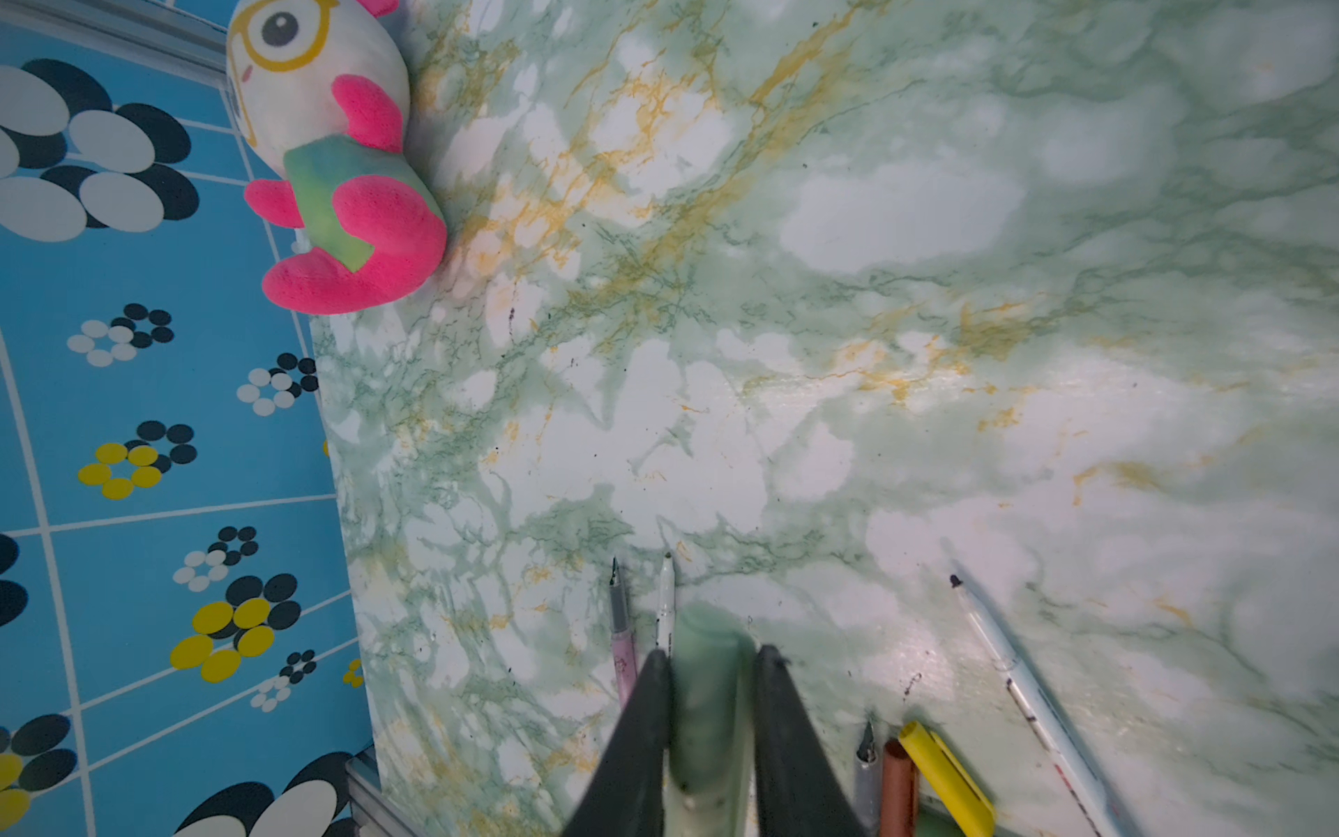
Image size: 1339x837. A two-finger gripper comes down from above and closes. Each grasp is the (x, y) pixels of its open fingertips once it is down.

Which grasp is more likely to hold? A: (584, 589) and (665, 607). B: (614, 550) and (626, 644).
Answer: B

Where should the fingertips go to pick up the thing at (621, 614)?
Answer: [[598, 596], [649, 608]]

